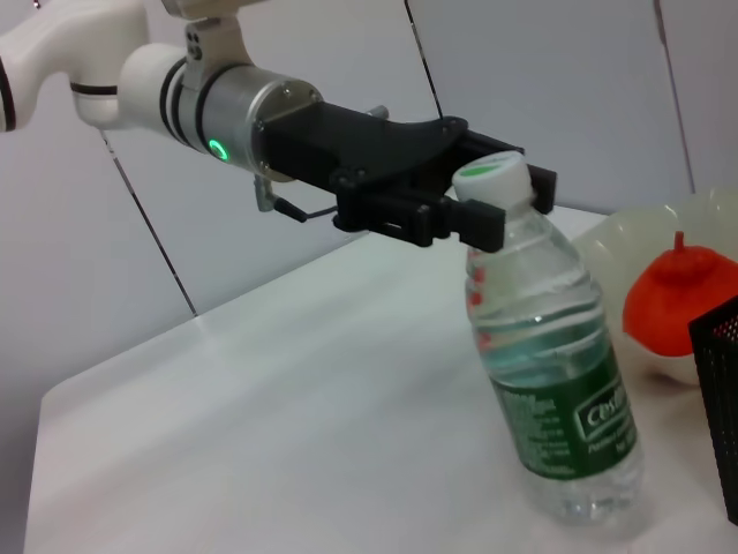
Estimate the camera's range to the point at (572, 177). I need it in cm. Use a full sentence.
The estimated depth of the point at (572, 177) from the camera is 74.4 cm.
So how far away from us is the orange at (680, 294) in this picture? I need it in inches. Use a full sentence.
From where the picture was taken, the orange at (680, 294) is about 16.7 in away.
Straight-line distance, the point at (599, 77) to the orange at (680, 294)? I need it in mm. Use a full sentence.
Between the point at (599, 77) and the orange at (680, 294), the distance is 289 mm.
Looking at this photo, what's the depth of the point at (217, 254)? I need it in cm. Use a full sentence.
The camera is separated from the point at (217, 254) by 88.0 cm.
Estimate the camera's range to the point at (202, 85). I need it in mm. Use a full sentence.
Relative to the camera, the point at (202, 85) sits at a depth of 382 mm.
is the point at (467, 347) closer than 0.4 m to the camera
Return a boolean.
False
